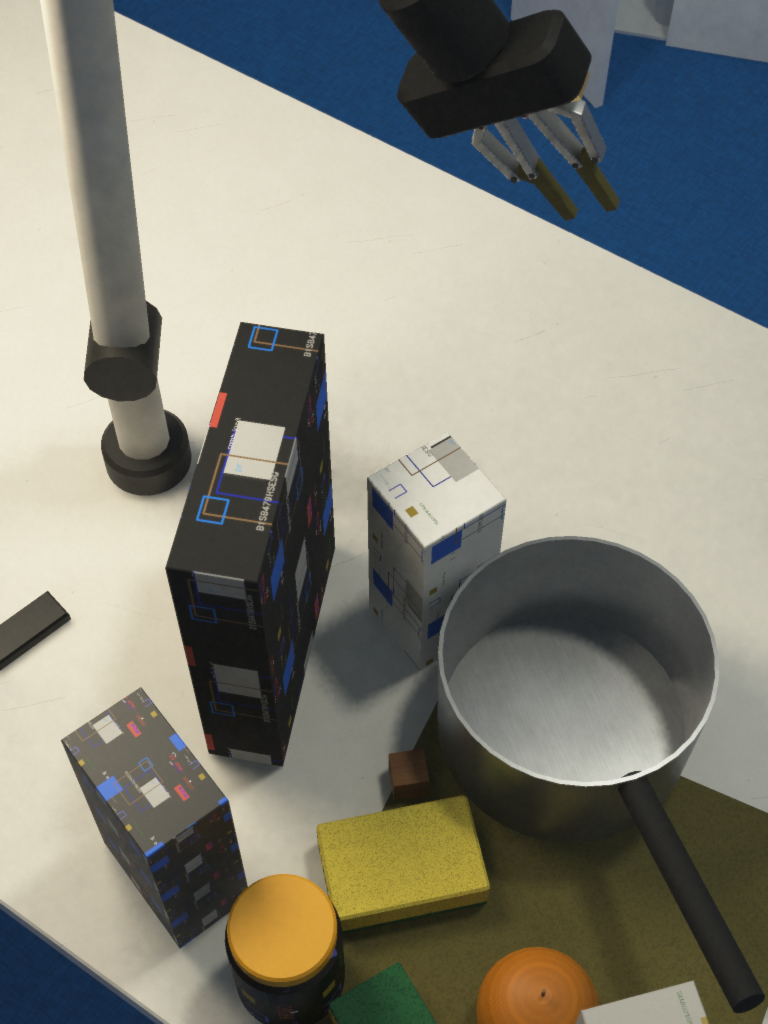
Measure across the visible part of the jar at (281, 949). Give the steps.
Actual size ≈ 7.7 cm
Edges: (226, 949), (343, 949)
Size in pixels = 343 - 226 = 117 px
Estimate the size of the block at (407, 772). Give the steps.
Actual size ≈ 3.5 cm
Edges: (405, 751), (411, 796)
Size in pixels = √((411 - 405)² + (796 - 751)²) = 45 px
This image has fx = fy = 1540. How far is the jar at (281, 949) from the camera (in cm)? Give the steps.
Distance from the camera = focal length × actual size / size in pixels = 1540 × 7.7 / 117 = 101.4 cm
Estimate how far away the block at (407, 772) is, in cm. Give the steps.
Distance from the camera = focal length × actual size / size in pixels = 1540 × 3.5 / 45 = 119.8 cm
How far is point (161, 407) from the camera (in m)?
1.259
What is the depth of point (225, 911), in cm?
110.9
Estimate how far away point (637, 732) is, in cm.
118.7
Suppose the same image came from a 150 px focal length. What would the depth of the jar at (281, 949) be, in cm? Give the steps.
Distance from the camera = focal length × actual size / size in pixels = 150 × 7.7 / 117 = 9.9 cm
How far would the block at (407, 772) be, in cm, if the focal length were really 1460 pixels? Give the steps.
Distance from the camera = focal length × actual size / size in pixels = 1460 × 3.5 / 45 = 113.6 cm
